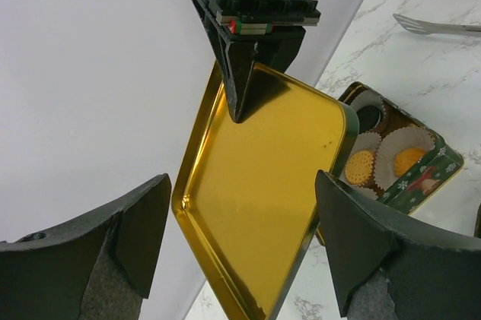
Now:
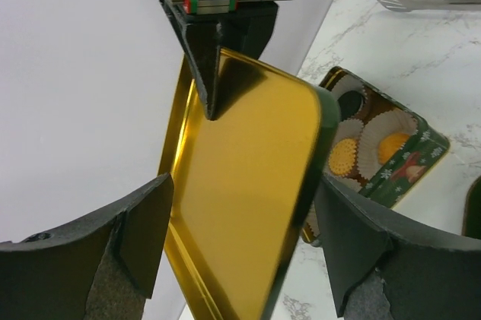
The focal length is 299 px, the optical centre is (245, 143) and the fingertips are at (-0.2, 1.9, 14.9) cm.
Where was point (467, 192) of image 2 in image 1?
[479, 206]
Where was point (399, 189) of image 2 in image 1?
[413, 200]
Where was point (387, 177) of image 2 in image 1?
[403, 188]
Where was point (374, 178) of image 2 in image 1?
[391, 188]
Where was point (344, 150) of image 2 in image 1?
[360, 161]
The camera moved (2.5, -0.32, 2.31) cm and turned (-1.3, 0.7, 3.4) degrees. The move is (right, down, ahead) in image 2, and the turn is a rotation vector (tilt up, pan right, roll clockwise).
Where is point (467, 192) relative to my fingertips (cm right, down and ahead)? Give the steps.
Match in image 1: (479, 206)
Lens distortion: small
With the camera's turn undone = (479, 206) rotated by (1.3, -0.7, -3.4) degrees = (475, 185)
Parallax in x = 475 − 467 = 8 px, too small to triangulate
Depth ≈ 23.5 cm
Right of the camera ≈ 17.7 cm
Down from the camera ≈ 3.9 cm
From the fingertips = (right, down, depth) − fingertips = (17.7, 3.9, 23.5) − (-0.2, 1.9, 14.9) = (17.9, 2.0, 8.6) cm
Would closing now pinch that exact spot? no
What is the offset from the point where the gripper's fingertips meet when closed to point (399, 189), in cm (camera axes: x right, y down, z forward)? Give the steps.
Match in image 1: (413, 200)
Lens distortion: small, but the parallax is too slight for a reliable depth
Depth ≈ 29.3 cm
Right of the camera = (x − centre x) × depth / focal length = (399 − 245) × 29.3 / 299 = 15.1 cm
Down from the camera = (y − centre y) × depth / focal length = (189 − 143) × 29.3 / 299 = 4.5 cm
From the fingertips = (right, down, depth) − fingertips = (15.1, 4.5, 29.3) − (-0.2, 1.9, 14.9) = (15.3, 2.6, 14.4) cm
Would closing now pinch that exact spot? no
